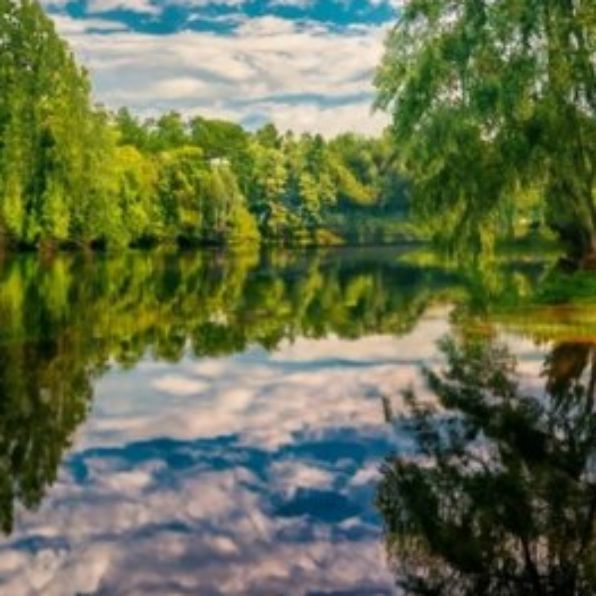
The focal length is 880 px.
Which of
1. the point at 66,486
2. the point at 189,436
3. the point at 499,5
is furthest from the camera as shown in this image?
the point at 499,5

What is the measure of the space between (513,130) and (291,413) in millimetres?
19137

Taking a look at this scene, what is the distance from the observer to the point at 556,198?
33654 millimetres

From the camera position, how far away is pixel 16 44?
66.6 metres

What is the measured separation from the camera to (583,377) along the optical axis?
16.9 meters

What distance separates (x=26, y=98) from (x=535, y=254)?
41.9 meters

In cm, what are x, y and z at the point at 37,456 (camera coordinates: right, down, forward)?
(-358, 214, 1209)

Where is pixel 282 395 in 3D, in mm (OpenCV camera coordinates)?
(-325, 1774, 16740)

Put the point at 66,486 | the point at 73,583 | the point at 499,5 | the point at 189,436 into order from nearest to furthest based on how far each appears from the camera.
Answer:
1. the point at 73,583
2. the point at 66,486
3. the point at 189,436
4. the point at 499,5

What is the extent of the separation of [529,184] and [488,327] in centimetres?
894

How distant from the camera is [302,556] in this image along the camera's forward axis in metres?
8.94

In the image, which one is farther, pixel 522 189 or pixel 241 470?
pixel 522 189

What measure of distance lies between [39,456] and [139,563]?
399 cm

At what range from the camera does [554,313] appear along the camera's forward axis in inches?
1047

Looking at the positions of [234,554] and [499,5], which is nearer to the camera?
[234,554]

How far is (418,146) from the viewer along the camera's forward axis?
31501 millimetres

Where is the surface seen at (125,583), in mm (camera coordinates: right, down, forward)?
(-1574, 2553, 8183)

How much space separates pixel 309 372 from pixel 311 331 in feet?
23.3

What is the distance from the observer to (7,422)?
45.3 feet

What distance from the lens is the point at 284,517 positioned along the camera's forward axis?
32.8 feet

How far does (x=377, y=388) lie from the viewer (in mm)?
17119

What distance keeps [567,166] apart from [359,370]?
16705mm
